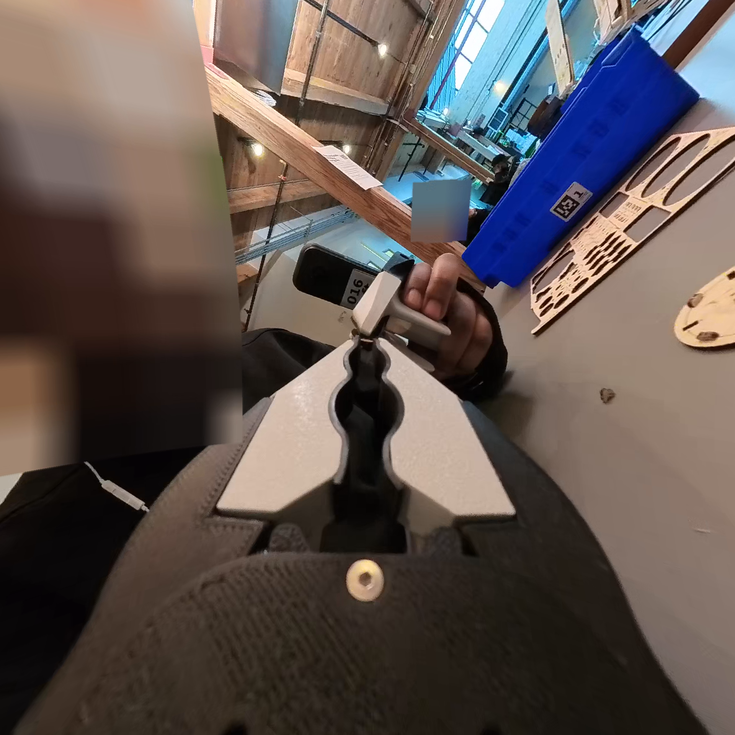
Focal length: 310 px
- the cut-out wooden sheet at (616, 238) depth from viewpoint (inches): 11.2
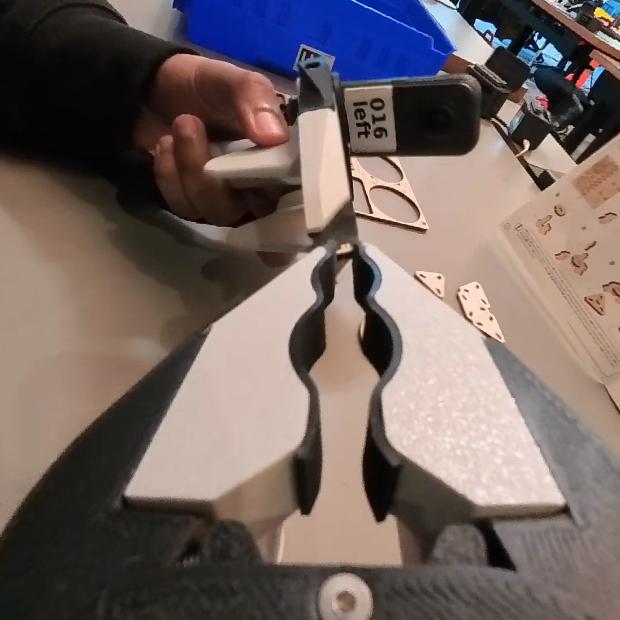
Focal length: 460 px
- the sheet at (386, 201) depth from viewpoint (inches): 16.5
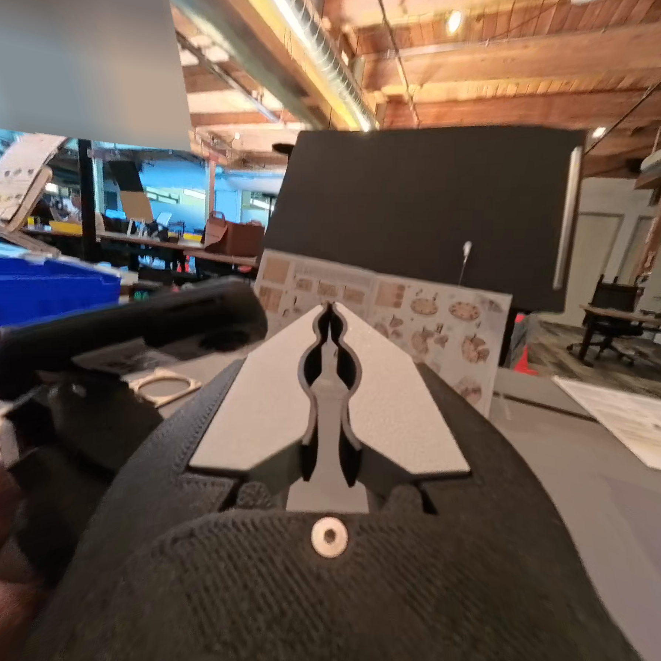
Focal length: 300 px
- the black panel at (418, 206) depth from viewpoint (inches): 18.4
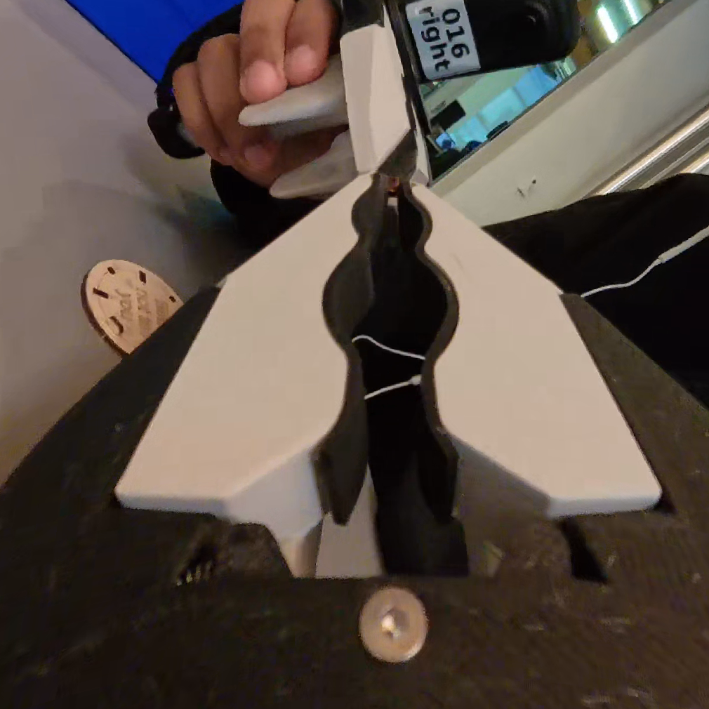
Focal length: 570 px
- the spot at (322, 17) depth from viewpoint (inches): 7.9
